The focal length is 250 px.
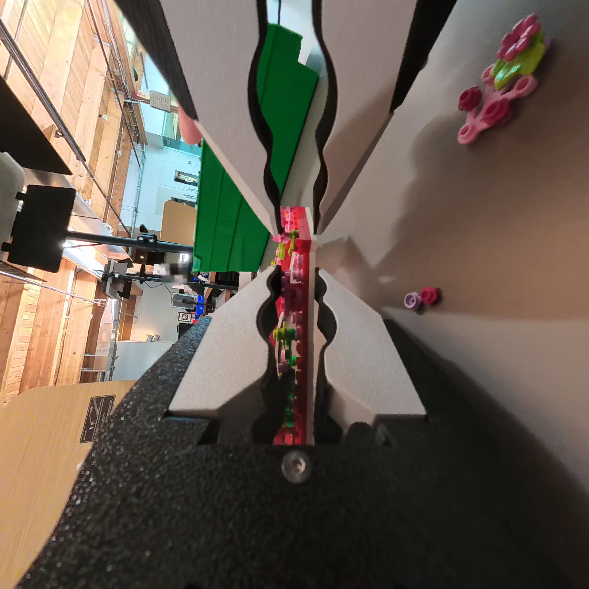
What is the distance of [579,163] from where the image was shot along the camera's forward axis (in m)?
0.068

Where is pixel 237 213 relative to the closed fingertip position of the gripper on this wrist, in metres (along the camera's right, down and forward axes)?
(-0.075, -0.093, 0.176)

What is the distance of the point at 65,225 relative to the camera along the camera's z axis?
18.86 inches

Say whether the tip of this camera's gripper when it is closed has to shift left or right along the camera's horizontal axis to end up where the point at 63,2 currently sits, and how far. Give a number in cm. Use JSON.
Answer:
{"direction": "left", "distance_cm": 387.9}

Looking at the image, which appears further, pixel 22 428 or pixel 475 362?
pixel 22 428

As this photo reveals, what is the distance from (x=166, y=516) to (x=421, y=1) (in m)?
0.128

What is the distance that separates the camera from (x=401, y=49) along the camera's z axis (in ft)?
0.232

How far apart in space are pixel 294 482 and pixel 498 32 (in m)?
0.159

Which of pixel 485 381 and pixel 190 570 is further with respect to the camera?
pixel 485 381

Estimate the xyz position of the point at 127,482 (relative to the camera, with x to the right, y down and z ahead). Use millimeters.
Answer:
(-34, 38, 50)

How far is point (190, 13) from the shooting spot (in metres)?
0.064

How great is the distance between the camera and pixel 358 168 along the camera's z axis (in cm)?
10.1

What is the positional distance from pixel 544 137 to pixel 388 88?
5.0 cm

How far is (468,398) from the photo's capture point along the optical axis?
0.291 feet

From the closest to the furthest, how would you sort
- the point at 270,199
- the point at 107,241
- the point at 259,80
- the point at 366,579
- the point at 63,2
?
the point at 366,579 → the point at 270,199 → the point at 259,80 → the point at 107,241 → the point at 63,2

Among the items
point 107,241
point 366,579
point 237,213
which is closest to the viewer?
point 366,579

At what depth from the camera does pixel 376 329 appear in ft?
0.295

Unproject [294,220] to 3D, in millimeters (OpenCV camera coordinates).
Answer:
(0, -47, 158)

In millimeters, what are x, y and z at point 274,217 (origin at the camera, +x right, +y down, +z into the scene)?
(-10, -37, 119)

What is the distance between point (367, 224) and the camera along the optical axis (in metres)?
0.153

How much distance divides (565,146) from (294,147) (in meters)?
0.267

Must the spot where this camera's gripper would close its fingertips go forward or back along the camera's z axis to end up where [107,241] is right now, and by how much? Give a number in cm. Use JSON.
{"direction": "forward", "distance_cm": 36.9}

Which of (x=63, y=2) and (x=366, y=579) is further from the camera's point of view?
(x=63, y=2)

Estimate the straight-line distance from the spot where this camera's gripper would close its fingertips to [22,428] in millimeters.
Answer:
555

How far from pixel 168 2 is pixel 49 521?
0.582 m

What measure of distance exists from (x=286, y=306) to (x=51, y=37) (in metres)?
6.920

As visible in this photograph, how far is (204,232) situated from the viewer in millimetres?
334
